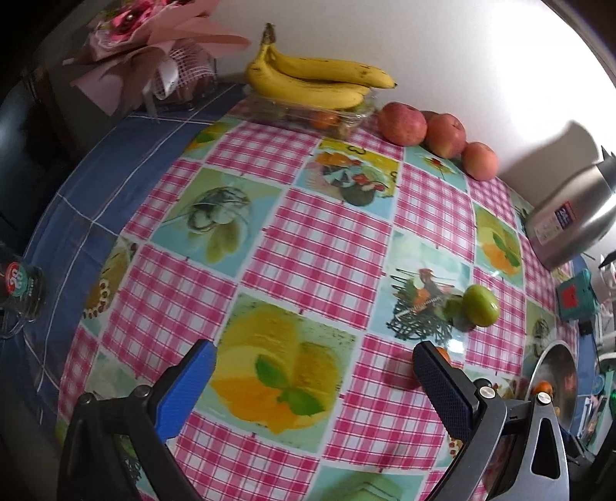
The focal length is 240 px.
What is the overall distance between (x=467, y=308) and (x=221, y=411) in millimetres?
255

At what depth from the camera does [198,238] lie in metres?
0.218

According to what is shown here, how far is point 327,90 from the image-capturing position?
244 millimetres

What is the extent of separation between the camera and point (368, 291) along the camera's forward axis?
219 mm

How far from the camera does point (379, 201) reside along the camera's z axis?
0.258 metres

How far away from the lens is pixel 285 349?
191 millimetres

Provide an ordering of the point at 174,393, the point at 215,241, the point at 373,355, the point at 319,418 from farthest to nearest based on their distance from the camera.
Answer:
the point at 215,241, the point at 373,355, the point at 319,418, the point at 174,393

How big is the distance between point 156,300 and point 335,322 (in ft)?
0.559

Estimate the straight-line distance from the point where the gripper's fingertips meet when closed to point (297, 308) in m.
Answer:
0.075

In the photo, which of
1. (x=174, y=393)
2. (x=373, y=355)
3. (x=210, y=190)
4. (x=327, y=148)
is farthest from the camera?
(x=327, y=148)

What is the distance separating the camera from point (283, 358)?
187 mm

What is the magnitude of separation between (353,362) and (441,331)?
0.099 meters

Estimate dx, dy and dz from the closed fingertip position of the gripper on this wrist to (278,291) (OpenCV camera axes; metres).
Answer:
(-0.029, -0.017, 0.077)

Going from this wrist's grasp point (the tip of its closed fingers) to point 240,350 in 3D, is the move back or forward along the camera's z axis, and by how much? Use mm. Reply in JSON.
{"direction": "forward", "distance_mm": 55}

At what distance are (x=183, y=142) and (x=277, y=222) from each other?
211mm

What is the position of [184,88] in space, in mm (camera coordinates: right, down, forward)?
(-221, -316, 271)

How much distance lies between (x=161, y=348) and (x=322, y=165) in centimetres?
26.5

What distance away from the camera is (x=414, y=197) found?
0.880ft

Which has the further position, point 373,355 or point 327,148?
point 327,148

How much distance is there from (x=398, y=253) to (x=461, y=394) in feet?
0.617

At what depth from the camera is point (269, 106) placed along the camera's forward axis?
0.877 feet

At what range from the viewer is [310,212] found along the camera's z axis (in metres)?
0.243

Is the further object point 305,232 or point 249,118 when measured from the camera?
point 249,118

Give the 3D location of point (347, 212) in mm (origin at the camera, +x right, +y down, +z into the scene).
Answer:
(38, -63, 248)

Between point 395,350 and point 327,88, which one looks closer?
point 395,350

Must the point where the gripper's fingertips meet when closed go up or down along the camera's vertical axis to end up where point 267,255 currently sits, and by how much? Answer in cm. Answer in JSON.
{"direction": "up", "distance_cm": 4.9}

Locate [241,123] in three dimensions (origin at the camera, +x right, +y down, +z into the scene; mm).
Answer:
(-107, -222, 294)
